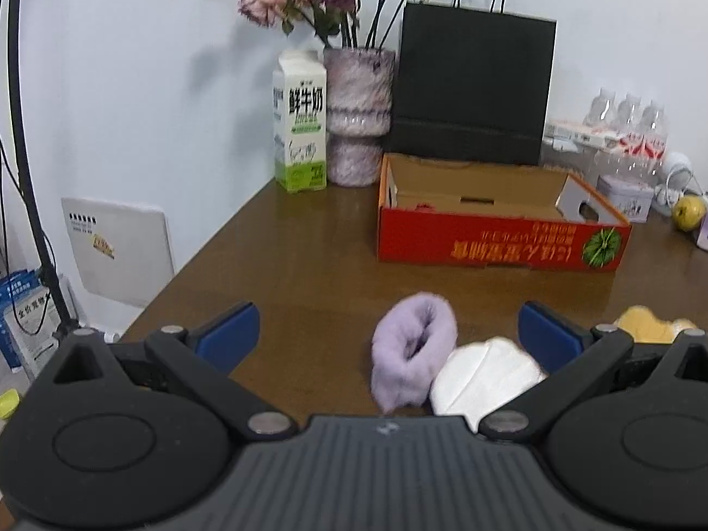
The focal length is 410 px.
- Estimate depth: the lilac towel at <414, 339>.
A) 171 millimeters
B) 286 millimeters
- B)
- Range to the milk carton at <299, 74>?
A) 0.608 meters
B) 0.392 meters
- A)
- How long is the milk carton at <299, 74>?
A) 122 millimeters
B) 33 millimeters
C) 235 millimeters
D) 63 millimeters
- C)
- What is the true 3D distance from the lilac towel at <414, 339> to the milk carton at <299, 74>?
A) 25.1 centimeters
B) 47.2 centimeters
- B)
